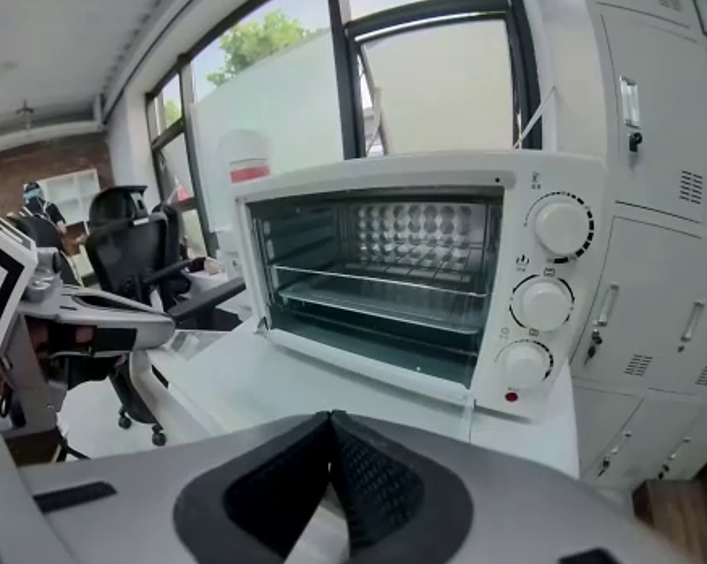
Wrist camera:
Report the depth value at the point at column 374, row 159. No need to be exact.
about 0.21 m

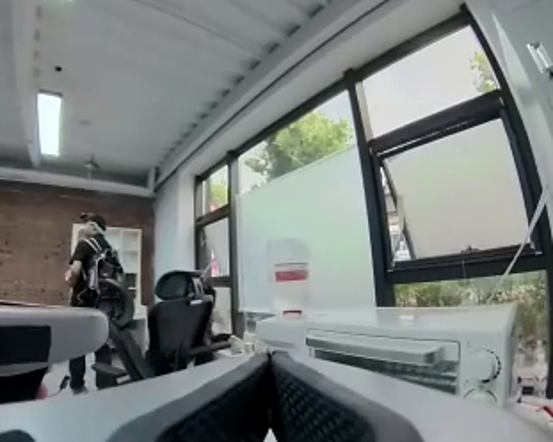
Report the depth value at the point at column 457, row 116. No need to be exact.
about 1.30 m

